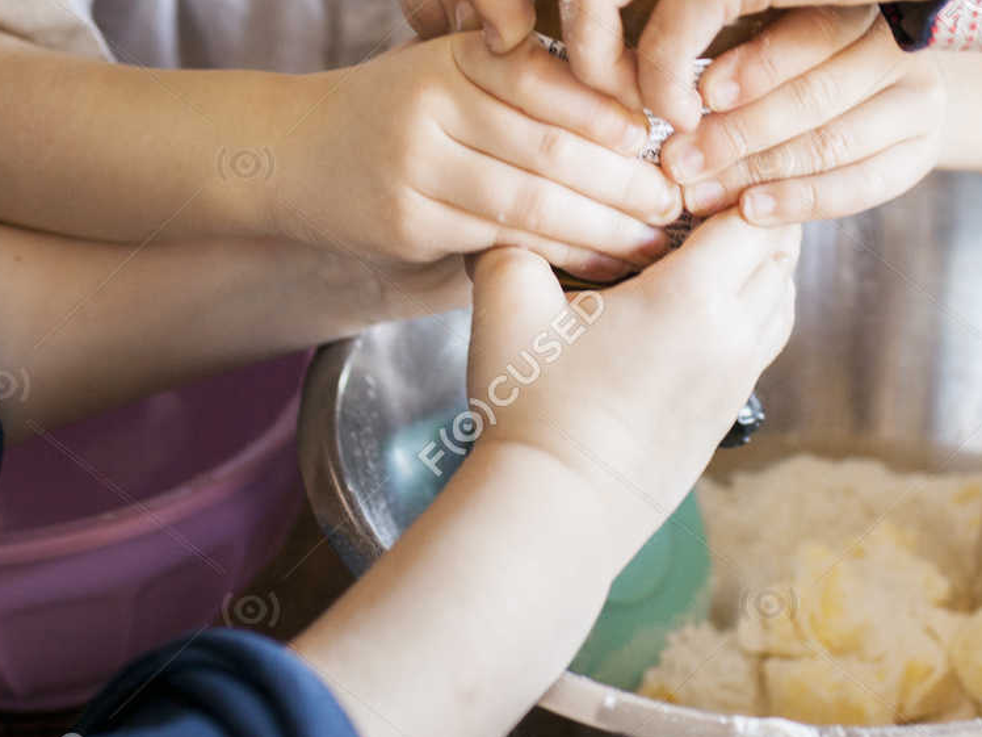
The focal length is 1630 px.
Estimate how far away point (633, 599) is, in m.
0.622
